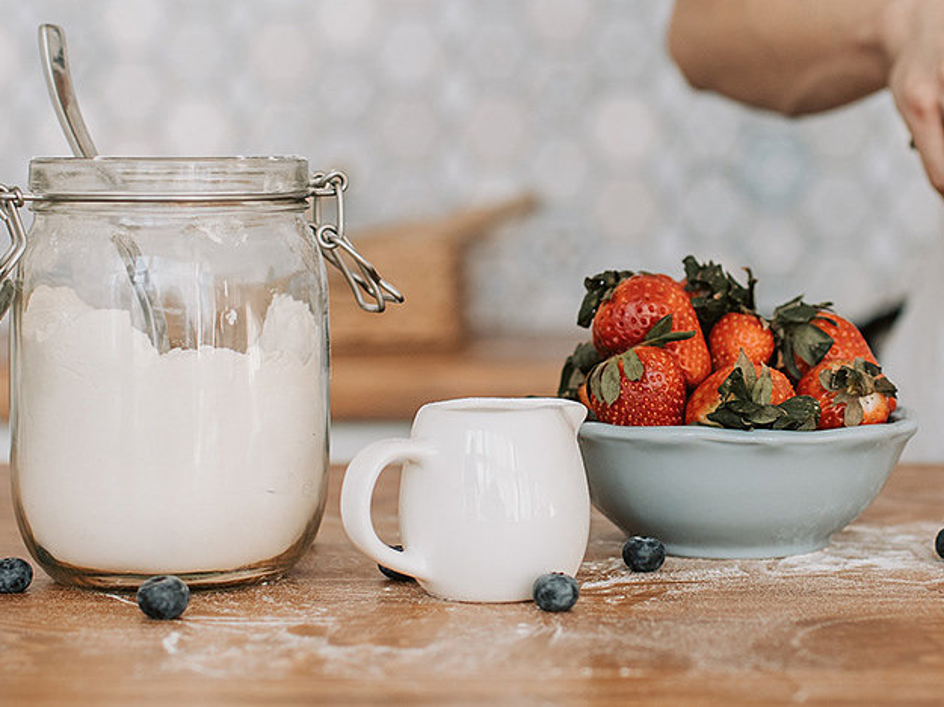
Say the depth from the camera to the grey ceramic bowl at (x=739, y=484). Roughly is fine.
approximately 83 cm
